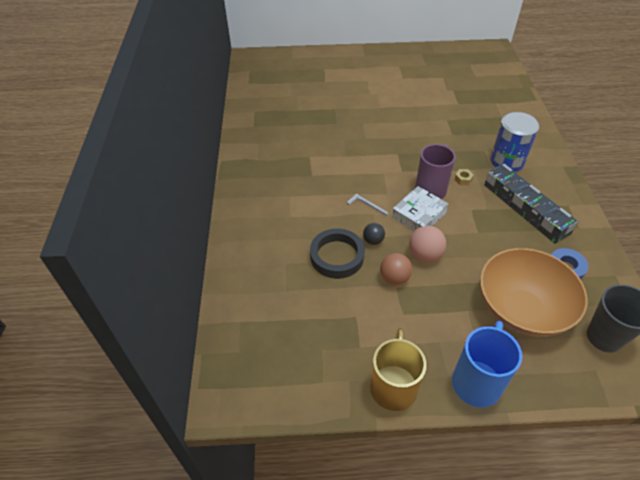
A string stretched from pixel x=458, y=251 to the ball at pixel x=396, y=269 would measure 0.161 metres.
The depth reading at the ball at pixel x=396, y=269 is 0.895 metres.
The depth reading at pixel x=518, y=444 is 1.627 metres.
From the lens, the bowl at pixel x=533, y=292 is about 0.917 metres away.
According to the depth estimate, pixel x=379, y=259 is 0.974 metres from the camera.
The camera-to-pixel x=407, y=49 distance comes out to 1.455 metres.
